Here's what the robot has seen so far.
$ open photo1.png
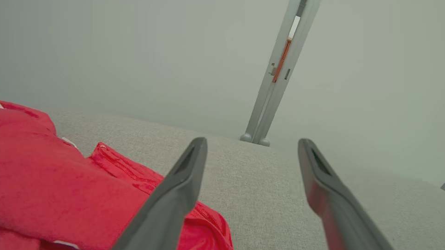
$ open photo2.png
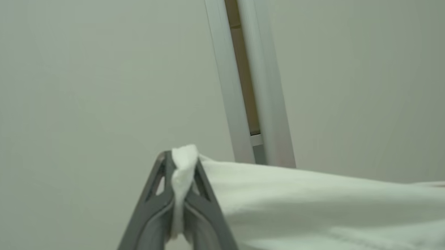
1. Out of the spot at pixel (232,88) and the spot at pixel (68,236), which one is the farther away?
spot at pixel (232,88)
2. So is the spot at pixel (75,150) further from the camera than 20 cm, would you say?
yes
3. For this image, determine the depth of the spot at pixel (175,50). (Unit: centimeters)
38.8
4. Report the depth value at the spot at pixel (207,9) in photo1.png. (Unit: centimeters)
64.1
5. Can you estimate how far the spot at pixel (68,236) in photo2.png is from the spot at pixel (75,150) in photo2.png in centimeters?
11.3
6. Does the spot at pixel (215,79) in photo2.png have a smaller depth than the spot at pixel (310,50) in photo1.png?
yes
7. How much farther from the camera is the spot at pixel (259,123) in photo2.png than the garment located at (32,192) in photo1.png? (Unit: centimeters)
20.7
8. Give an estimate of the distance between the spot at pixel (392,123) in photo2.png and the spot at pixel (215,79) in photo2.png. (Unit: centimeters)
27.4
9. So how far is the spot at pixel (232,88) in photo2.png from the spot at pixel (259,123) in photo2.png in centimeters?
6.3
